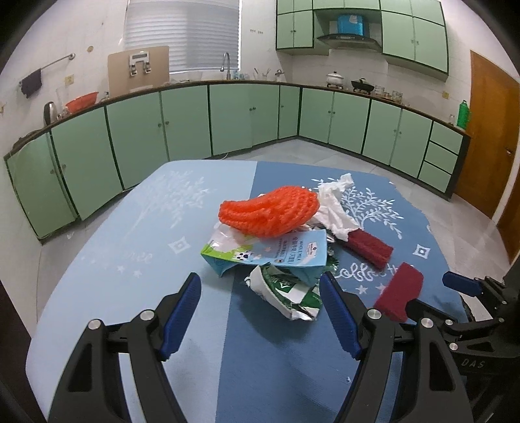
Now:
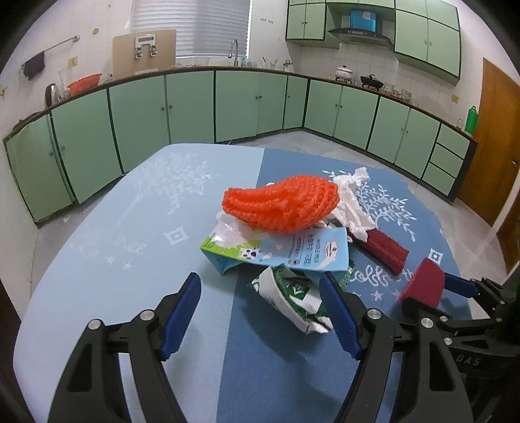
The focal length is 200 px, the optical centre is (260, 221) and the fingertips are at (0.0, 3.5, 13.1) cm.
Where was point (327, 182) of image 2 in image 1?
[307, 191]
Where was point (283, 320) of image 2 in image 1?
[271, 309]
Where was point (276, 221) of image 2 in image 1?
[263, 227]
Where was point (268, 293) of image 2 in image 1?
[257, 287]
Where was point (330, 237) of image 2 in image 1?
[311, 238]
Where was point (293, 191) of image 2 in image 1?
[275, 201]
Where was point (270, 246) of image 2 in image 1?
[260, 249]
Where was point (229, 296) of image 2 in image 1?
[227, 294]
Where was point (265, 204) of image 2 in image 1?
[253, 214]
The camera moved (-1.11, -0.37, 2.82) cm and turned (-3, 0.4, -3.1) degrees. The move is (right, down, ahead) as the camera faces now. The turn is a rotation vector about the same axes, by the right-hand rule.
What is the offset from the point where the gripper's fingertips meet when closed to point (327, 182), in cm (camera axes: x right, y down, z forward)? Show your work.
Same point in image 1: (307, 191)
Lens distortion: too large to triangulate
Estimated depth ≈ 16.5 cm
Right of the camera ≈ 5.9 cm
Down from the camera ≈ -3.4 cm
From the fingertips = (right, down, depth) − fingertips = (5.9, -3.4, 16.5) − (0.0, 3.5, 13.1) = (5.9, -6.9, 3.4) cm
Between the fingers? no
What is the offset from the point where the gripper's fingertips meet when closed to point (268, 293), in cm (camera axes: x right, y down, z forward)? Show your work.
Same point in image 1: (257, 287)
Lens distortion: small
Corrected for the turn = (257, 287) rotated by (3, -0.4, 3.1) degrees = (252, 275)
Parallax in y = 275 − 293 = -18 px
Pixels from centre = 275 − 221 = 54 px
Depth = (focal length × move down − pixels from centre × move ahead) / parallax = (200 × (-0.37) − 54 × 2.82) / (-18) = (-74 − 152.28) / (-18) = -226.28 / (-18) = 12.6 cm
Right of the camera ≈ 0.6 cm
Down from the camera ≈ 4.8 cm
From the fingertips = (right, down, depth) − fingertips = (0.6, 4.8, 12.6) − (0.0, 3.5, 13.1) = (0.6, 1.3, -0.5) cm
Between the fingers? maybe
